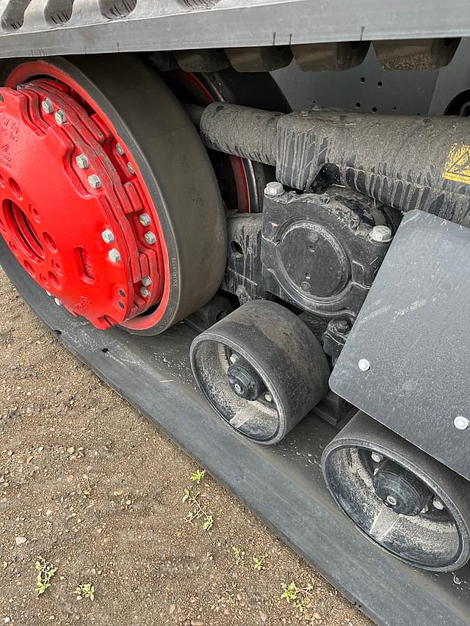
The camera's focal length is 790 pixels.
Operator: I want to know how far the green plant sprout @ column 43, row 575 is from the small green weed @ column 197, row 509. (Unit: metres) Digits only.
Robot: 0.41
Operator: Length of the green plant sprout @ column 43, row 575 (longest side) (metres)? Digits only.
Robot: 0.09
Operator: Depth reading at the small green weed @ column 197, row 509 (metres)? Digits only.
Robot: 2.04
